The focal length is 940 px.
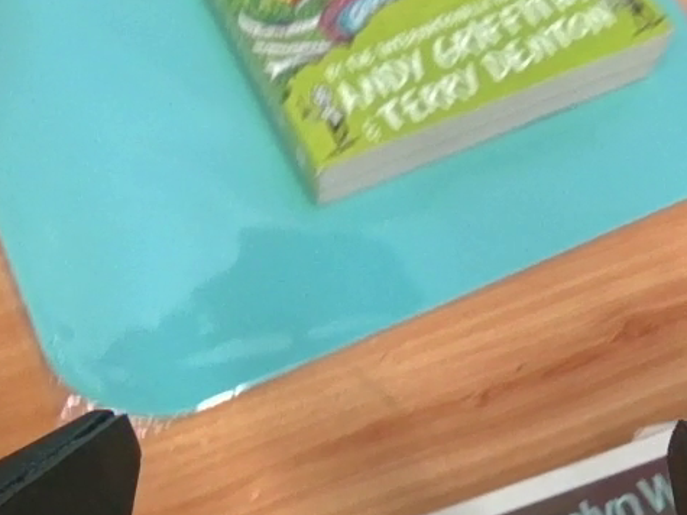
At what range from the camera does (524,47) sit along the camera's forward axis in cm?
30.1

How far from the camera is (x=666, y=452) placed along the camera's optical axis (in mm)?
250

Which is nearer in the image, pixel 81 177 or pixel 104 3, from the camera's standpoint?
pixel 81 177

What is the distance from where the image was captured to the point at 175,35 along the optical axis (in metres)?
0.33

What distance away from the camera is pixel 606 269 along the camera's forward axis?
298 mm

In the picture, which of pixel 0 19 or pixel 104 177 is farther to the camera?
pixel 0 19

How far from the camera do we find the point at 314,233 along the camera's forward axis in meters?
0.30

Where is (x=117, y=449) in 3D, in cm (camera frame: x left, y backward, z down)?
(3.5, -14.6, 3.0)

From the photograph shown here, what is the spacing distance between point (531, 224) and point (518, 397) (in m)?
0.06

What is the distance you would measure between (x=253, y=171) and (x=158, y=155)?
31mm

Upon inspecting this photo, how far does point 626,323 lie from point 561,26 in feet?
0.32

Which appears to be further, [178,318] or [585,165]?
[585,165]

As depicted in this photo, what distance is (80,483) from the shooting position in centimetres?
12.9

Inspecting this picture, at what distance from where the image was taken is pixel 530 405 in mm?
278

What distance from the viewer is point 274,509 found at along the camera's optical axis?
0.26m

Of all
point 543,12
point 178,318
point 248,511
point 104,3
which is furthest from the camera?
point 104,3

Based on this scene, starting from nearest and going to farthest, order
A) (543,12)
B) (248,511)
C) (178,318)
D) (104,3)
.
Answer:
(248,511), (178,318), (543,12), (104,3)

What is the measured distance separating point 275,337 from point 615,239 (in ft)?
0.38

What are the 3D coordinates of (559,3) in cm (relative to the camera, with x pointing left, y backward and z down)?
(-7.1, -30.8, -8.2)

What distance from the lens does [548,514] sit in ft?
0.79

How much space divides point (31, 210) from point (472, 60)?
0.475ft

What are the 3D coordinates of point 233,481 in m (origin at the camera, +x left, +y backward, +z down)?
(0.031, -0.264, 0.064)

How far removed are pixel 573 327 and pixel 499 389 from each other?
0.106 ft
